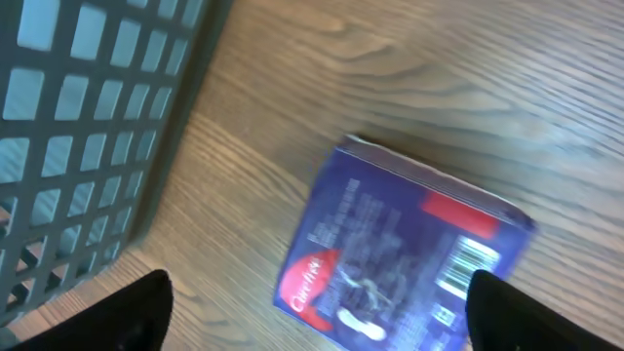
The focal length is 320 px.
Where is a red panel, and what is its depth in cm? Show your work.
Position in the image: (458, 214)
Endpoints: (425, 199), (496, 231)
Apparent span = √((496 − 425)² + (231 − 199)²) = 78 px
Physical span ≈ 3.9 cm
Depth = focal length × physical span / apparent span = 320 × 3.9 / 78 = 16.0 cm
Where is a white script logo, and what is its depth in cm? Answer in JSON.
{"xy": [307, 283], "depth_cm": 20.8}
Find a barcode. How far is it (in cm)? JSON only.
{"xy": [468, 263], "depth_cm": 17.1}
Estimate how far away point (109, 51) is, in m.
0.176
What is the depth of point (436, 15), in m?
0.213
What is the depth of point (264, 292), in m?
0.287
